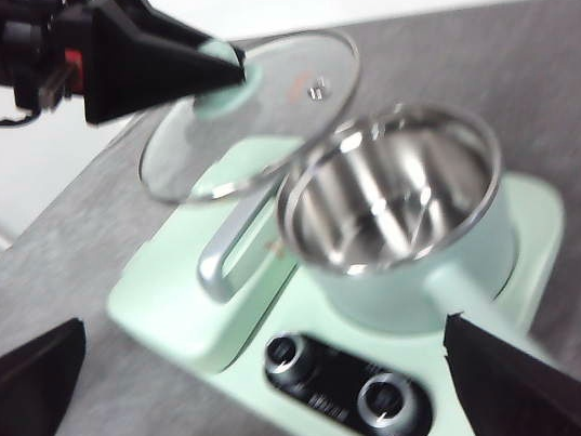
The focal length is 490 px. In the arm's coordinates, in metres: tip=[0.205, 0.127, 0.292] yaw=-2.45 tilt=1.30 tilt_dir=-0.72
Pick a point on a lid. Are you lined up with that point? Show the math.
Lid: pixel (268, 109)
Where the gripper would land if lowered vertically: below the picture
Offset right in the picture ≈ -0.014 m
Offset up in the picture ≈ 0.182 m
Picture right, in the arm's axes = (cos(yaw), sin(yaw)) = (cos(-2.45), sin(-2.45)) = (-0.770, -0.638)
Picture up, in the arm's axes = (-sin(yaw), cos(yaw)) = (0.638, -0.770)
Move = offset right × picture right + offset up × picture up = -0.014 × (-0.770, -0.638) + 0.182 × (0.638, -0.770) = (0.127, -0.131) m
Target = tip + move = (0.205, 0.127) + (0.127, -0.131) = (0.332, -0.004) m
Length of the move = √(0.127² + (-0.131)²) = 0.182 m
Lined up (within 0.02 m)? 0.182 ≥ 0.02, so no
